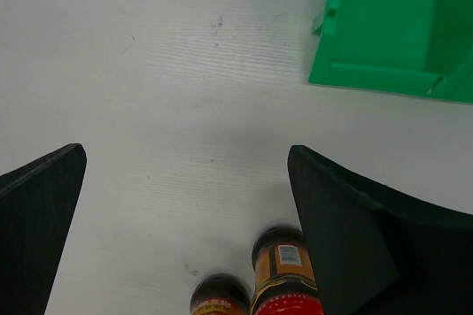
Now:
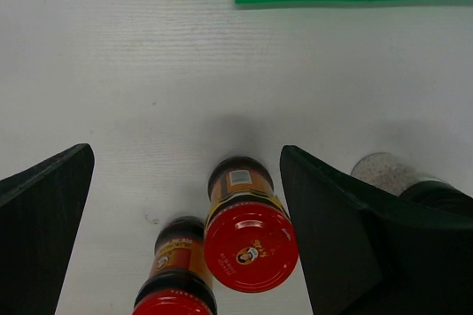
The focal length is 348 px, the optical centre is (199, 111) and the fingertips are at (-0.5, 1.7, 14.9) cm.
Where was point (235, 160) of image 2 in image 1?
[283, 231]
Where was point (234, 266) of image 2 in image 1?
out of view
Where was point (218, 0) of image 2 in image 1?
[290, 73]
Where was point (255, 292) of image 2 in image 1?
out of view
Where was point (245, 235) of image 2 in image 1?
out of view
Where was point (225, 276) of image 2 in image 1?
out of view
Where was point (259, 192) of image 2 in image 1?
[308, 280]
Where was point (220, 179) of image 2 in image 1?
[269, 251]
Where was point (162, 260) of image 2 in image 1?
out of view
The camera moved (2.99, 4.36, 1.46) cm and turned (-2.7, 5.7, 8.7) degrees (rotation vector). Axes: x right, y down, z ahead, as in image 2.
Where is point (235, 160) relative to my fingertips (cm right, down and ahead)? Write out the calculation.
Match in image 1: (283, 231)
Lens distortion: small
With the camera's turn undone = (283, 231) rotated by (2.7, -5.7, -8.7) degrees = (262, 200)
Parallax in y = 200 - 160 = 40 px
Pixels from centre = 200 - 111 = 89 px
Depth = (focal length * move down - pixels from centre * move ahead) / parallax = (348 * 4.36 - 89 * 1.46) / 40 = (1517.28 - 129.94) / 40 = 1387.34 / 40 = 34.7 cm
Right of the camera = (x - centre x) * depth / focal length = (235 - 199) * 34.7 / 348 = 3.6 cm
Down from the camera = (y - centre y) * depth / focal length = (160 - 111) * 34.7 / 348 = 4.9 cm
Offset = (right, down, depth) - fingertips = (3.6, 4.9, 34.7) - (-0.5, 1.7, 14.9) = (4.1, 3.2, 19.8) cm
Between the fingers? no
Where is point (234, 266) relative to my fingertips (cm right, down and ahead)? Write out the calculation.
Match in image 1: out of view, so can't triangulate
Depth ~ 23.6 cm
Right of the camera = (x - centre x) * depth / focal length = (234 - 199) * 23.6 / 348 = 2.4 cm
Down from the camera = (y - centre y) * depth / focal length = (266 - 111) * 23.6 / 348 = 10.5 cm
Offset = (right, down, depth) - fingertips = (2.4, 10.5, 23.6) - (-0.5, 1.7, 14.9) = (2.9, 8.8, 8.7) cm
Between the fingers? no
